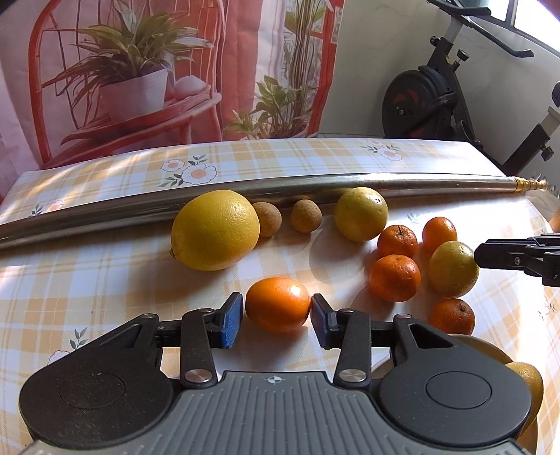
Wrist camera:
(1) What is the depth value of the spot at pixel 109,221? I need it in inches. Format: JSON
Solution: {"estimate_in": 7.6}
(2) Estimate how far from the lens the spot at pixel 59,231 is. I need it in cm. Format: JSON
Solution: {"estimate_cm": 18.0}
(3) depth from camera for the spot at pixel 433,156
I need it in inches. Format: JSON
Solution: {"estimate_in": 14.5}
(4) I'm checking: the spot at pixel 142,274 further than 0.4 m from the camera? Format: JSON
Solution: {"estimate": false}
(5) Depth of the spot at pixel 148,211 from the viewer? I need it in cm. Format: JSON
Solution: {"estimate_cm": 19.9}
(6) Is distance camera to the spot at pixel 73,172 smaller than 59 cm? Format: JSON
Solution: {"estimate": true}
